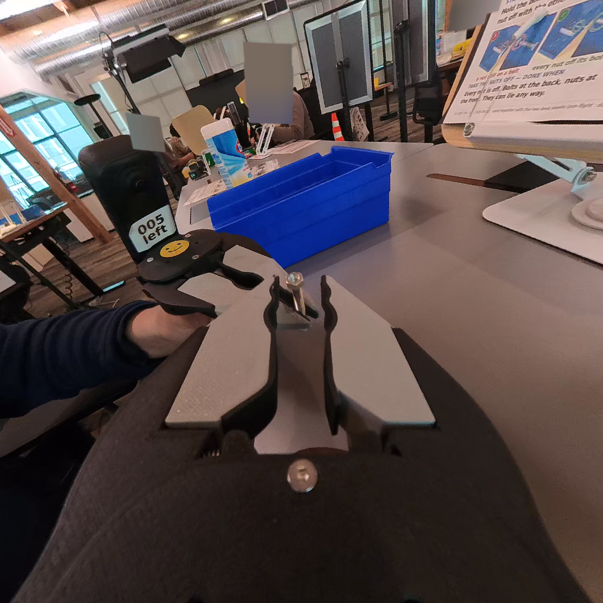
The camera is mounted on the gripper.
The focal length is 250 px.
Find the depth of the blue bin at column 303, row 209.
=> about 354 millimeters
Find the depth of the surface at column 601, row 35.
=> about 188 millimeters
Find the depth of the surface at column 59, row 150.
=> about 4953 millimeters
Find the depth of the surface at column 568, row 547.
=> about 123 millimeters
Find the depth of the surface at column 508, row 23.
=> about 248 millimeters
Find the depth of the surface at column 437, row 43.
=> about 2400 millimeters
